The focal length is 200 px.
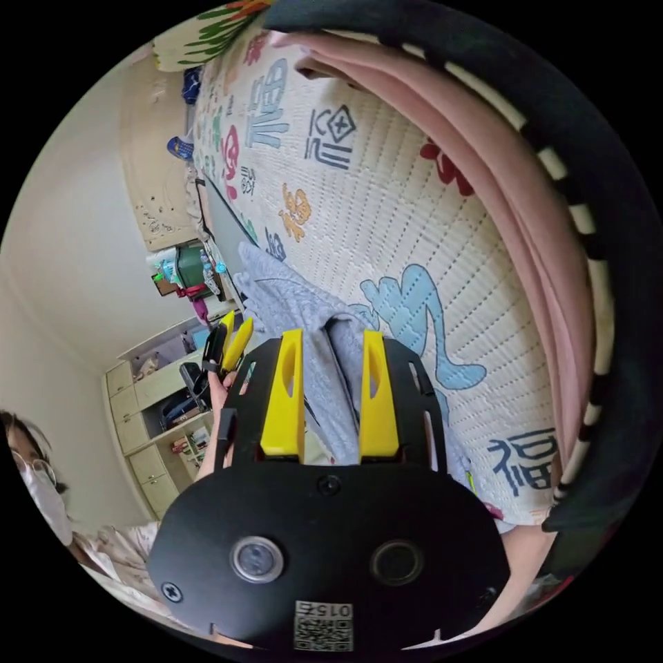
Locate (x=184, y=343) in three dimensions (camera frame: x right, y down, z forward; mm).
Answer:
(-2359, 94, 2592)

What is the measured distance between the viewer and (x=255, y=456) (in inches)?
2.23

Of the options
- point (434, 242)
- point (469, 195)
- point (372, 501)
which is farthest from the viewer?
point (434, 242)

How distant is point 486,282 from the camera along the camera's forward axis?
89 mm

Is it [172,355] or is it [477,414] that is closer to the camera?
[477,414]

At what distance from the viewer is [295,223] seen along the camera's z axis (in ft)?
0.709

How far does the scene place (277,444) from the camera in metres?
0.061

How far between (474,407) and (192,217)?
204.2 centimetres

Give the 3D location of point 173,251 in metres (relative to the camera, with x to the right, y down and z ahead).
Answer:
(-1.629, -0.872, 1.480)

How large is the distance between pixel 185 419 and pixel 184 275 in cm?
191.5

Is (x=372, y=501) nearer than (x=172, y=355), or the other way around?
(x=372, y=501)

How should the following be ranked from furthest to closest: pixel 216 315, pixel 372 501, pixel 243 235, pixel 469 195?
1. pixel 216 315
2. pixel 243 235
3. pixel 469 195
4. pixel 372 501

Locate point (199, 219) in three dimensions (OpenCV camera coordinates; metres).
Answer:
(-1.035, -0.913, 1.139)

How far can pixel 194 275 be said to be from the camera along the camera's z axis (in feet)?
5.403

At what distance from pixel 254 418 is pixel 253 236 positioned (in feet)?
1.294

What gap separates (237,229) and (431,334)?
1.721 feet

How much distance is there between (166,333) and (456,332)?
333.4 cm

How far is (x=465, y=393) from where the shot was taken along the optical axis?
13.3cm

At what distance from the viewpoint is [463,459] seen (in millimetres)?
151

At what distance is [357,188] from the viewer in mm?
128

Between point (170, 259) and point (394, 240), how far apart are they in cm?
227.7

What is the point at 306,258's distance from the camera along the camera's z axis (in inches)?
9.13

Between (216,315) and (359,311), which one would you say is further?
(216,315)
